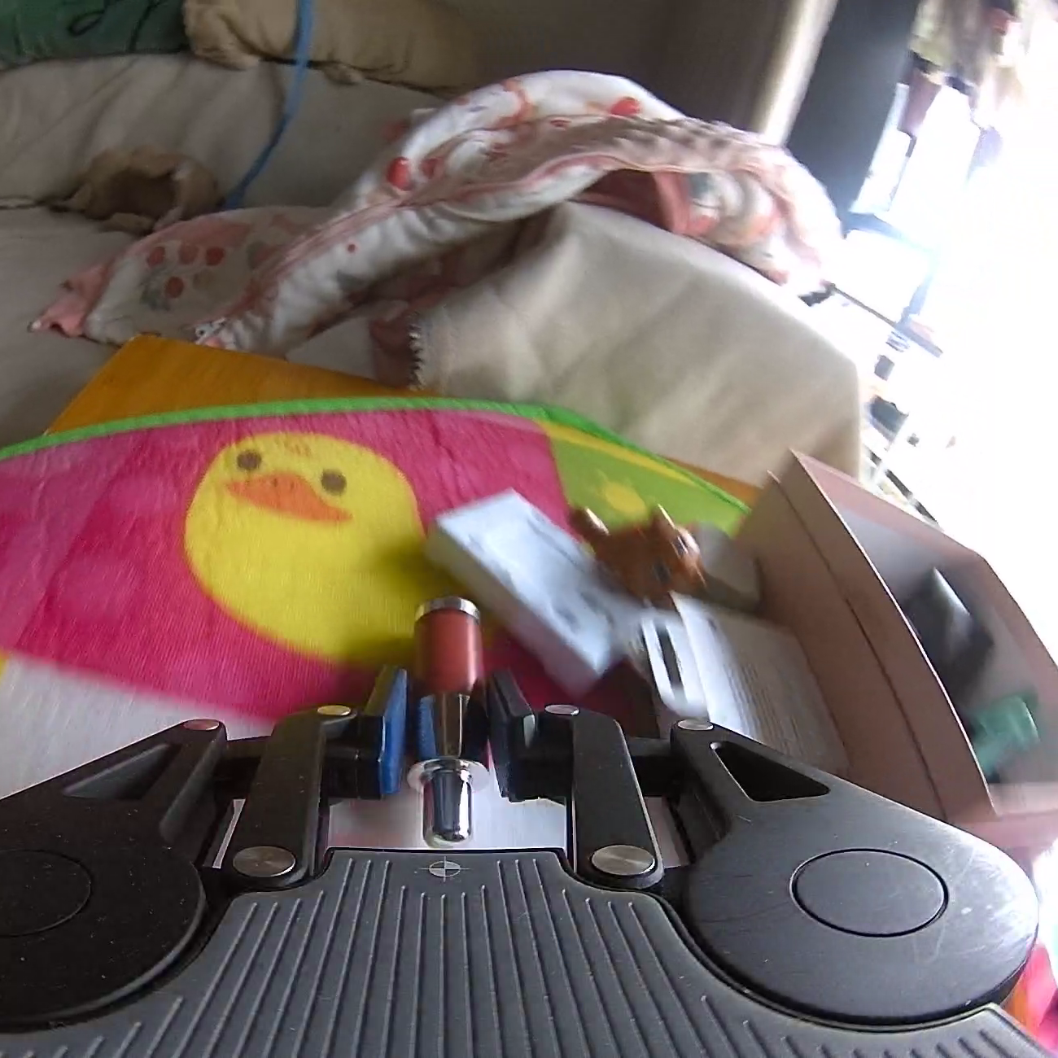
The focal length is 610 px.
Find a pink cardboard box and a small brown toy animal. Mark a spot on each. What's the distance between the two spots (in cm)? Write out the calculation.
Pink cardboard box: pixel (836, 548), depth: about 20.9 cm
Small brown toy animal: pixel (654, 560), depth: about 20.4 cm
Offset across the image: about 8.5 cm
Depth offset = 20.9 - 20.4 = 0.5 cm
Distance = sqrt(offset across the image^2 + depth offset^2) = sqrt(8.5^2 + 0.5^2) = 8.5 cm
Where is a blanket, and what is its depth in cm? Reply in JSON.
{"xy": [80, 592], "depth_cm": 15.6}
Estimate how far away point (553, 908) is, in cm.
5.4
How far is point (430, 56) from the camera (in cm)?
69.1
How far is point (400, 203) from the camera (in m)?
0.341
